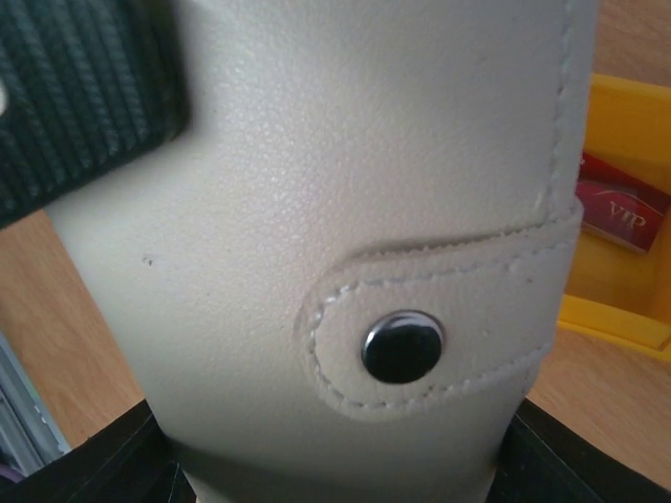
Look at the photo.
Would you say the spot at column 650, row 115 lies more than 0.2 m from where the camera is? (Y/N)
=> Y.
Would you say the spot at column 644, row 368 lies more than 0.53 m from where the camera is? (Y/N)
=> N.
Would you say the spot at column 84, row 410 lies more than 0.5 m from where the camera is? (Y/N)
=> N.
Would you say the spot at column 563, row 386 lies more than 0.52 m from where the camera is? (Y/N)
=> N.
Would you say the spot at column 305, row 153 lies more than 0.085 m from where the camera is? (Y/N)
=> N.
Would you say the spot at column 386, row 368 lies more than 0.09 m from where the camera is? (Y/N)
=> N.
